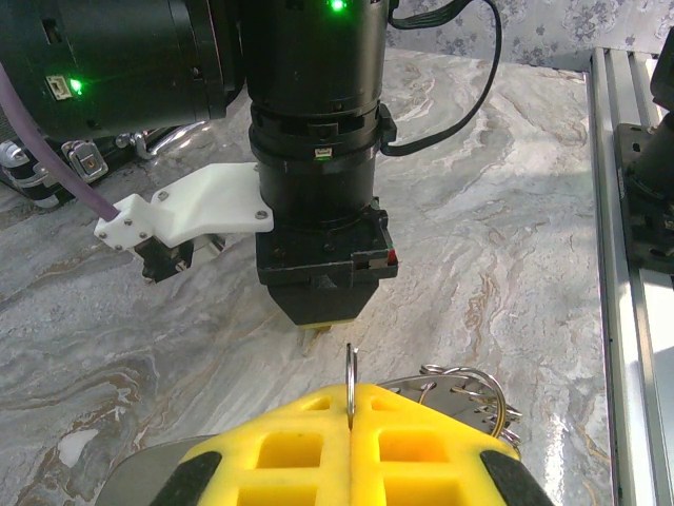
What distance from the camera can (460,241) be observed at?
13.27 inches

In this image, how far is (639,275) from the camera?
312mm

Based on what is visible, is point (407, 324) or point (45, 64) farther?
point (407, 324)

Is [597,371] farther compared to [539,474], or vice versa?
[597,371]

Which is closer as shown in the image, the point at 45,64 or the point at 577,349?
the point at 45,64

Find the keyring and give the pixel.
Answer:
(352, 380)

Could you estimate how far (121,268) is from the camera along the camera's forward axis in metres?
0.327

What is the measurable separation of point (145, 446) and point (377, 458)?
0.226m

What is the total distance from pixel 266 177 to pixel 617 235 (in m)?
0.305

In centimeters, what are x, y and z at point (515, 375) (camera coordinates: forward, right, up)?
(26.0, 11.0, -7.7)

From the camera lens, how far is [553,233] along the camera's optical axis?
34.1 centimetres

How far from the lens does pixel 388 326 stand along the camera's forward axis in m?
0.287

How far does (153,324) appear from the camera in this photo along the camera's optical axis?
0.292m

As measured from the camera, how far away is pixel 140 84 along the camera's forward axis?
0.132m

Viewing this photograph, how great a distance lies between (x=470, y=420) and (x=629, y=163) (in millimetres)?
305

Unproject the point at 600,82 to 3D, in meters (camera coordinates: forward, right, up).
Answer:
(0.508, 0.322, 0.212)

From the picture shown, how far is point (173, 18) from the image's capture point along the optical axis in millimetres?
125
